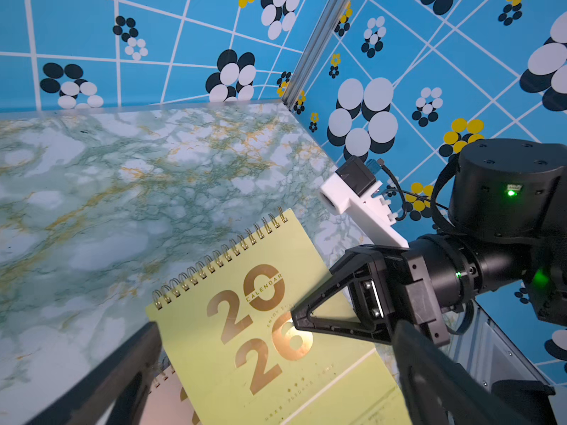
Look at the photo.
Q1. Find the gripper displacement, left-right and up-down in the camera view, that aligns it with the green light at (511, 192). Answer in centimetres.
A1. Right 16.6 cm / up 1.7 cm.

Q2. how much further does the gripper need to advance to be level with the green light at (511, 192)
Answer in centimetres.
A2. Around 8.7 cm.

